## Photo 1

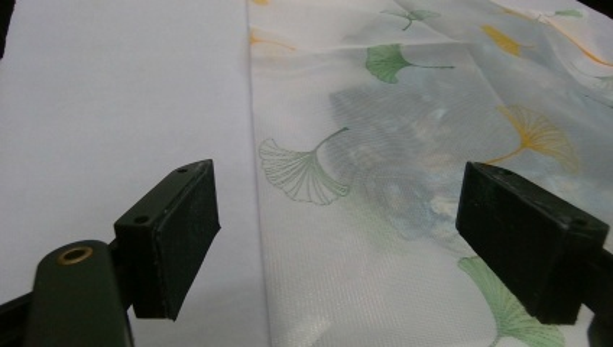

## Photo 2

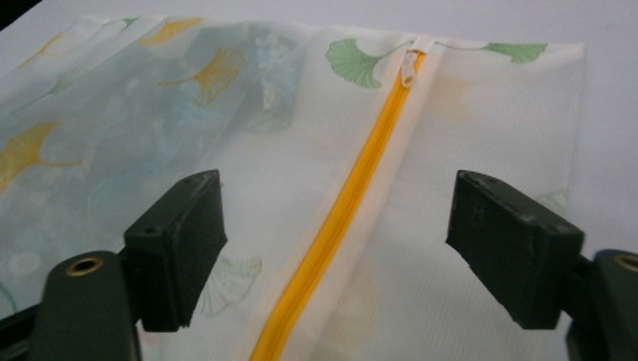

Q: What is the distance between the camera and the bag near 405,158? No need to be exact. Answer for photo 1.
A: ~19 centimetres
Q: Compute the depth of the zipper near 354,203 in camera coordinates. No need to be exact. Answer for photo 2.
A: ~16 centimetres
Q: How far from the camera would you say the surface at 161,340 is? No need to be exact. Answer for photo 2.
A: ~14 centimetres
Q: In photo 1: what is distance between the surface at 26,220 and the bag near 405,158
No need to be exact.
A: ~20 centimetres
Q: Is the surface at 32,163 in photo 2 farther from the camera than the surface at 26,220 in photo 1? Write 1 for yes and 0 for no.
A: 1
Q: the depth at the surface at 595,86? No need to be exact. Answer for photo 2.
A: ~17 centimetres
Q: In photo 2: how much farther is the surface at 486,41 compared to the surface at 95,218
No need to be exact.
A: ~3 centimetres
